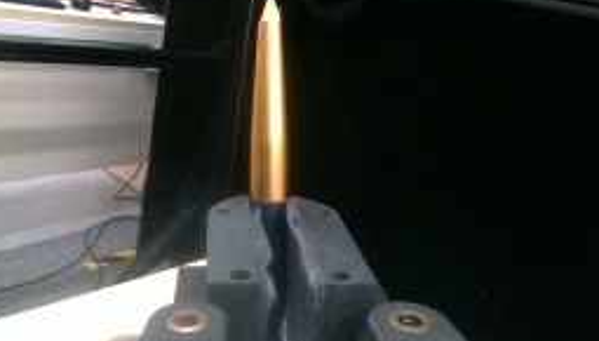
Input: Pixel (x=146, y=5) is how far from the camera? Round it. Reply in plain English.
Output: Looks like 2.0 metres.
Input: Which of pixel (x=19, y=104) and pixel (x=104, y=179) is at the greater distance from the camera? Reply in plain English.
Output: Pixel (x=104, y=179) is the farther one.
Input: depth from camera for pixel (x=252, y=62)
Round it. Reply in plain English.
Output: It's roughly 1.4 metres from the lens.
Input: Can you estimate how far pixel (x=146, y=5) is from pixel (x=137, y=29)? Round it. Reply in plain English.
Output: roughly 0.5 metres
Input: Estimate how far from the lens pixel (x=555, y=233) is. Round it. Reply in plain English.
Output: 1.1 metres, roughly.
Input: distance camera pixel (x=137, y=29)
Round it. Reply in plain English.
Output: Somewhere near 1.5 metres.
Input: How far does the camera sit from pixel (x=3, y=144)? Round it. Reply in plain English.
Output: Roughly 1.3 metres.
